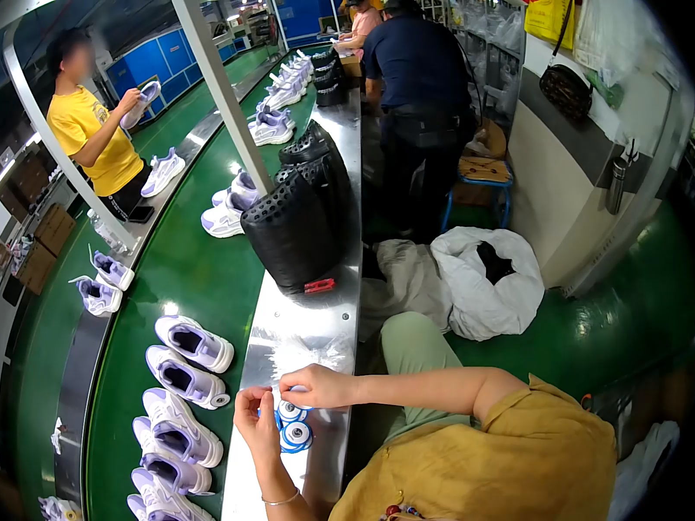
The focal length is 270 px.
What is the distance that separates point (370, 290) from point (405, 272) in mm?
176

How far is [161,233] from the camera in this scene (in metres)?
0.853

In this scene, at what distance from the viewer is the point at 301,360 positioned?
493 millimetres

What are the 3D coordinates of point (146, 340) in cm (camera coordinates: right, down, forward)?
(-58.1, 24.8, 59.4)

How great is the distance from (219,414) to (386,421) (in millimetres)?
387

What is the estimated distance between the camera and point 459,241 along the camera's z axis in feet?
4.082

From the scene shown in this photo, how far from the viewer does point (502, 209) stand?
1.382 m

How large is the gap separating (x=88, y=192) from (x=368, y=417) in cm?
113.6

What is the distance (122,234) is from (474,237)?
4.951 ft

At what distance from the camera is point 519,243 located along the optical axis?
105.4 centimetres

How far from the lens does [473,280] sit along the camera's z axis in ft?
3.473

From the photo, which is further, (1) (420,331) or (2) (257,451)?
(1) (420,331)

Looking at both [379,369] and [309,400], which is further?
[379,369]

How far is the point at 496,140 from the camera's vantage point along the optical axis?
1307 mm

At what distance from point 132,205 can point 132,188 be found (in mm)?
79

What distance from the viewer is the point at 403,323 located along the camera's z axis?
570mm

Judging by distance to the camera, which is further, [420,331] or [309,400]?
[420,331]

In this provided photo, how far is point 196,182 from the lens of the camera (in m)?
1.038

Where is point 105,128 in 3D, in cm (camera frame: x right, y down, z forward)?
(-85.9, -47.4, 56.6)

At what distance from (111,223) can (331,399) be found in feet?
3.094

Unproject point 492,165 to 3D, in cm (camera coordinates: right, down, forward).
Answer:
(71.8, -44.9, 110.3)
